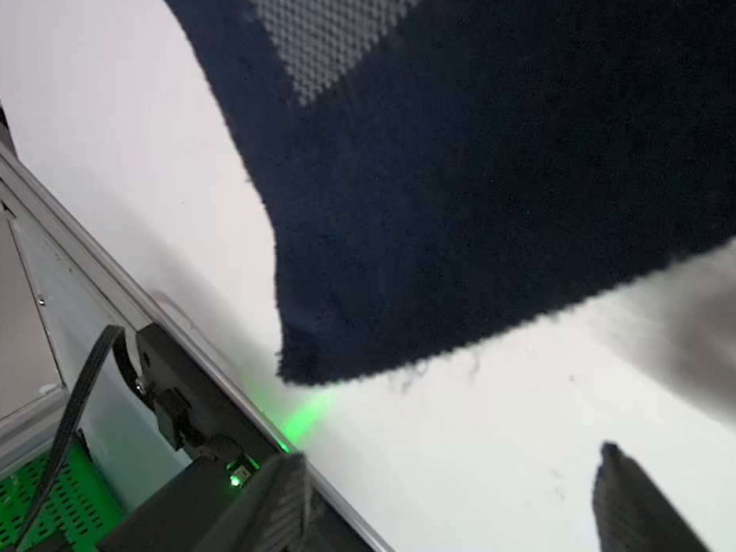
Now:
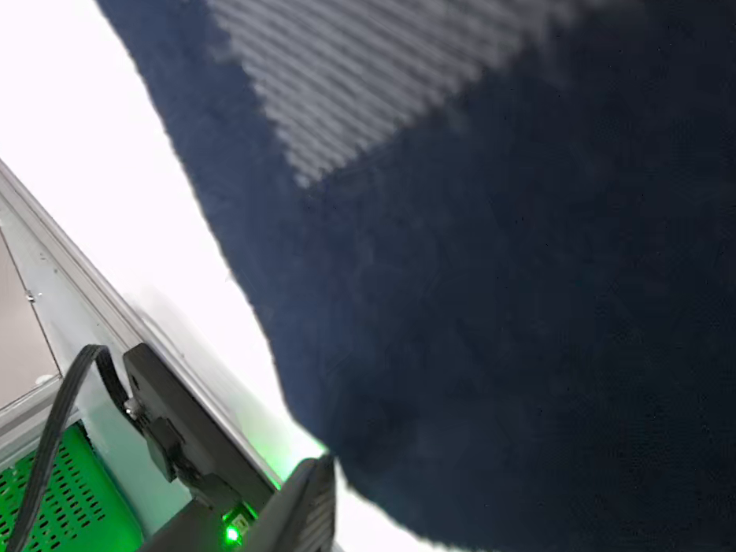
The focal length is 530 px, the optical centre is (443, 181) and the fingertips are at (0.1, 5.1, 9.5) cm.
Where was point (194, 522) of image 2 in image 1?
[202, 472]
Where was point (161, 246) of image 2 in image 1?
[193, 212]
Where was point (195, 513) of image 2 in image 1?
[201, 465]
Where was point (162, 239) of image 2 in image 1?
[194, 204]
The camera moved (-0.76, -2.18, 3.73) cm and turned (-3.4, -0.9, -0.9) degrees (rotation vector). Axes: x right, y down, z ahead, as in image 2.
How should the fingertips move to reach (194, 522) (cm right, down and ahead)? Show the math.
Same point in image 1: (202, 472)
Lens distortion: small
Without the rotation = (202, 472) rotated by (3.4, 0.9, 0.9) degrees = (215, 427)
Shift in y = 427 - 522 = -95 px
Pixels from centre = 427 - 181 = 246 px
Depth = (focal length * move down - pixels from centre * move ahead) / shift = (530 * (-2.18) - 246 * 3.73) / (-95) = (-1155.4 - 917.58) / (-95) = -2072.98 / (-95) = 21.8 cm
Right of the camera ~ -10.3 cm
Down from the camera ~ 13.1 cm
From the fingertips = (right, down, depth) - fingertips = (-10.3, 13.1, 21.8) - (0.1, 5.1, 9.5) = (-10.4, 8.0, 12.3) cm
Between the fingers? no
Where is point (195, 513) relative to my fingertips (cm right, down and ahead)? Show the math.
Same point in image 1: (201, 465)
Lens distortion: small
Without the rotation = (201, 465) rotated by (3.4, 0.9, 0.9) degrees = (214, 420)
Shift in y = 420 - 513 = -93 px
Pixels from centre = 420 - 181 = 239 px
Depth = (focal length * move down - pixels from centre * move ahead) / shift = (530 * (-2.18) - 239 * 3.73) / (-93) = (-1155.4 - 891.47) / (-93) = -2046.87 / (-93) = 22.0 cm
Right of the camera ~ -10.3 cm
Down from the camera ~ 12.9 cm
From the fingertips = (right, down, depth) - fingertips = (-10.3, 12.9, 22.0) - (0.1, 5.1, 9.5) = (-10.4, 7.8, 12.5) cm
Between the fingers? no
